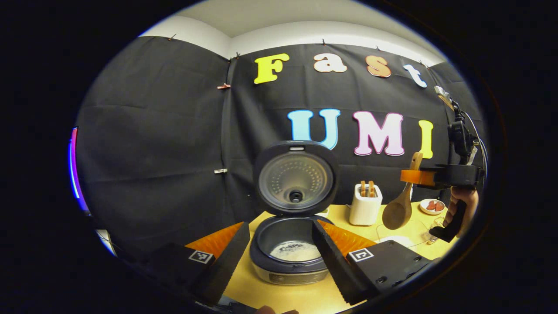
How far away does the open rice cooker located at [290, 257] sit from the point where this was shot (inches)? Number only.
12.4

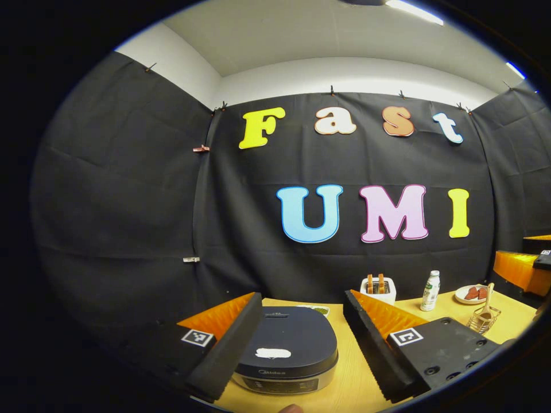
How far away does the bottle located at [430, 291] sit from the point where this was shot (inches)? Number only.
16.8

